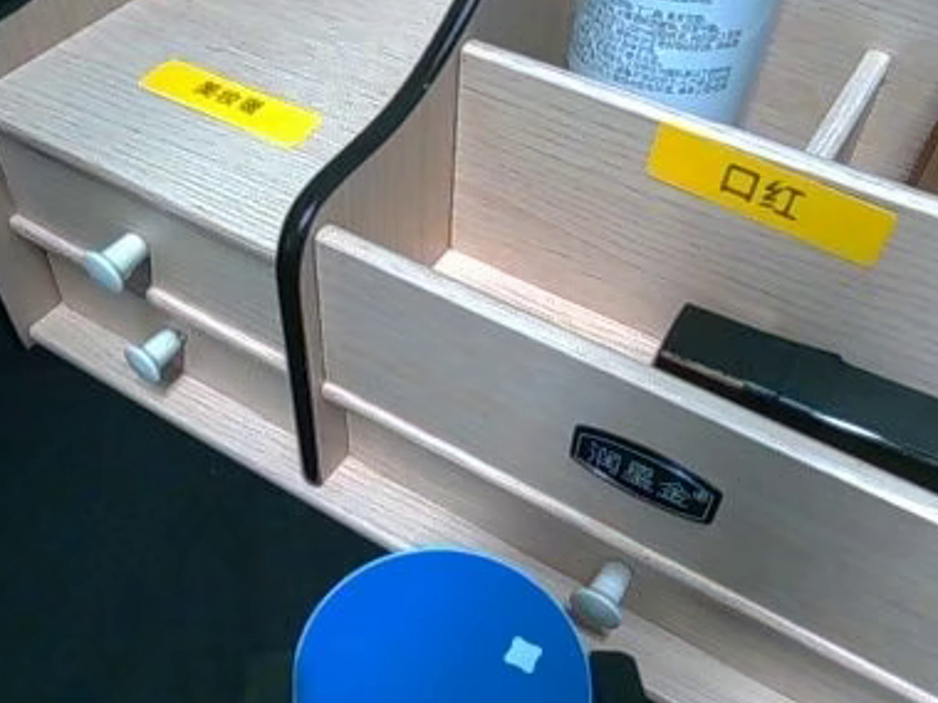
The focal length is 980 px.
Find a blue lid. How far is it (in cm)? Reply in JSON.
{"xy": [439, 664], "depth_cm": 15.8}
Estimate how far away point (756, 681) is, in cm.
22.2
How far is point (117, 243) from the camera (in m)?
0.24
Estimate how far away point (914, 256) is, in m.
0.19
